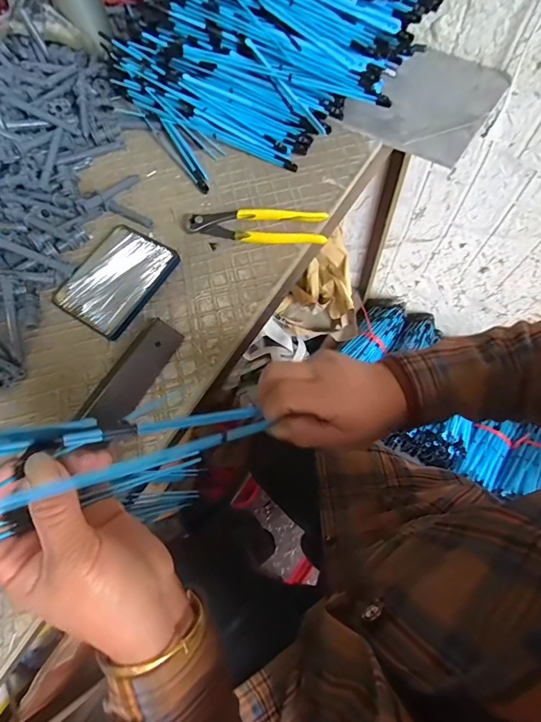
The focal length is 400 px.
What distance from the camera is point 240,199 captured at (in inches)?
19.75

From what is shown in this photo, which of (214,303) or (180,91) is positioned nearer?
(214,303)

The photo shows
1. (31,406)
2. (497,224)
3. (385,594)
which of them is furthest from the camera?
(497,224)

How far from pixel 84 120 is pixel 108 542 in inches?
22.17

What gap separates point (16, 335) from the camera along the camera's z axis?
17.14 inches

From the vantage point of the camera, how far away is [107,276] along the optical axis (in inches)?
18.14

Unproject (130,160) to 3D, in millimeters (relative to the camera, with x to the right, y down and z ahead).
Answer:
(-192, -274, 541)

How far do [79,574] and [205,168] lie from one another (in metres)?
0.484

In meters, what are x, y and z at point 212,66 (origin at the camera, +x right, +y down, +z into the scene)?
(-0.074, -0.374, 0.502)

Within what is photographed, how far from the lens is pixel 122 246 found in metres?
0.475

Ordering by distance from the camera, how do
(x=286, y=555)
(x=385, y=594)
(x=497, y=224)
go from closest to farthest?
(x=385, y=594) → (x=497, y=224) → (x=286, y=555)

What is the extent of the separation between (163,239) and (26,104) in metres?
0.267

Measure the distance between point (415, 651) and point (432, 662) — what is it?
11mm

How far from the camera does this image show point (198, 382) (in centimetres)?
41.3

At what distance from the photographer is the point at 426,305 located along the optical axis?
1.039 meters

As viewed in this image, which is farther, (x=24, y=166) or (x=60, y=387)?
(x=24, y=166)

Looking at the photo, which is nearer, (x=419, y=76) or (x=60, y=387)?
(x=60, y=387)

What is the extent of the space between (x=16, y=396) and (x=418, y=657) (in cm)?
42.4

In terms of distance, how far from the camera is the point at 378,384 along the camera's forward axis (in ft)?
0.991

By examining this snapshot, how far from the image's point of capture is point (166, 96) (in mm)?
524

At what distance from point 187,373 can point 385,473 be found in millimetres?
308

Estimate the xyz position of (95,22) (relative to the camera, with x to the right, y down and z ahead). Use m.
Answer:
(-0.254, -0.491, 0.574)

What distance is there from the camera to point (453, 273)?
90.2 cm
